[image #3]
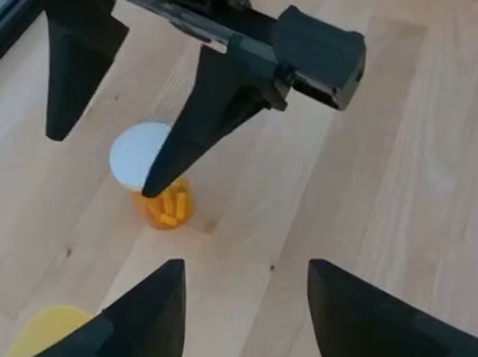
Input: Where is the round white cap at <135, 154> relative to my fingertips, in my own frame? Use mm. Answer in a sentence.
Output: I can touch the round white cap at <135, 154> with my fingertips by moving 53 mm left, 2 mm up and 138 mm forward.
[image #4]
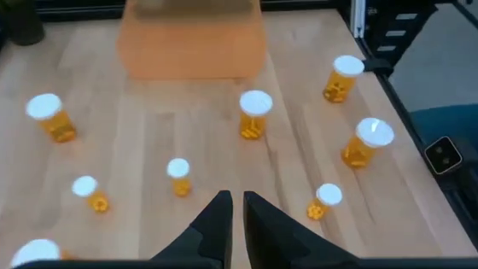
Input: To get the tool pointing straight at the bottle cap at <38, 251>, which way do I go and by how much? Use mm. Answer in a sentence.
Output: Depth aside, aligning with the bottle cap at <38, 251> needs a move of 186 mm left and 128 mm down.
